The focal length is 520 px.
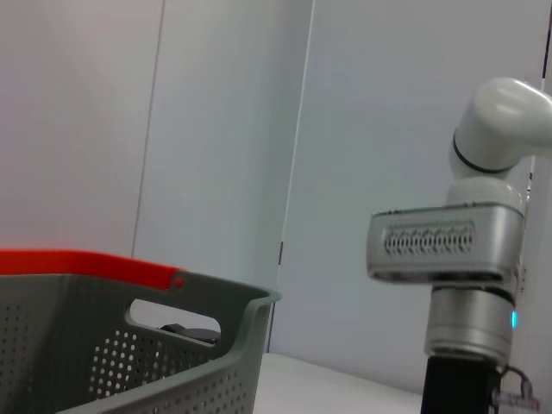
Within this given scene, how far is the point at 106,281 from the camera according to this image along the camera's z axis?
1.768 feet

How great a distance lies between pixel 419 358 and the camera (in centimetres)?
87.9

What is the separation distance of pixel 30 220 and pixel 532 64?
0.752 metres

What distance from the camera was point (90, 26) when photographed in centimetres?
54.6

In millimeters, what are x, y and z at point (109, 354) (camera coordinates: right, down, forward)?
(-158, 141, 520)

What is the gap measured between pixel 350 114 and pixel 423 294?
0.338m

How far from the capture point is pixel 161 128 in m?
0.657

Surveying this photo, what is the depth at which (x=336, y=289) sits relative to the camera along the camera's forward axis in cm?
94.1

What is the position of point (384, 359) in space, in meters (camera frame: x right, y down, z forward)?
(0.194, 0.254, 0.902)

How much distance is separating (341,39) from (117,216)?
0.558m

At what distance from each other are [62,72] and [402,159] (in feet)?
1.892

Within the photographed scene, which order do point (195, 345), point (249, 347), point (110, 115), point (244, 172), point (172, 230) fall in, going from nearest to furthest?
point (249, 347), point (195, 345), point (110, 115), point (172, 230), point (244, 172)

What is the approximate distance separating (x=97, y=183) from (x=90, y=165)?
0.022 metres

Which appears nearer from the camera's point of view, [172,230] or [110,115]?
[110,115]

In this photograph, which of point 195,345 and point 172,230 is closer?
point 195,345

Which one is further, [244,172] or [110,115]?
[244,172]

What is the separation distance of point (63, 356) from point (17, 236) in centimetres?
12.7

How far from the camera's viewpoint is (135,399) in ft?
0.902

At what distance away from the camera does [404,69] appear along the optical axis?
0.906 metres

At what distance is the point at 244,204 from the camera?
854 millimetres

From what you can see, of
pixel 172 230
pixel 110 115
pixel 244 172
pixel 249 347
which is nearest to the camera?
pixel 249 347

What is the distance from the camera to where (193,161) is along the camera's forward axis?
722mm

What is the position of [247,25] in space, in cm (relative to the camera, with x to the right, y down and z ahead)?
(-3.5, -27.9, 79.5)
